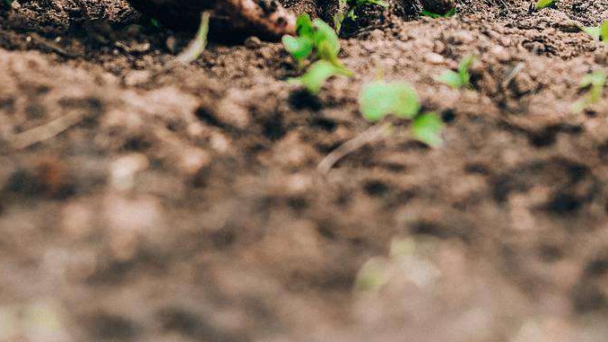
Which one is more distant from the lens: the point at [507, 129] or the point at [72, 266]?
I think the point at [507, 129].
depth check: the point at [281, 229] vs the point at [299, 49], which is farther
The point at [299, 49] sits farther back.
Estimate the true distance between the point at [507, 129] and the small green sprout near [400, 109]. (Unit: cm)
Approximately 3.8 centimeters.
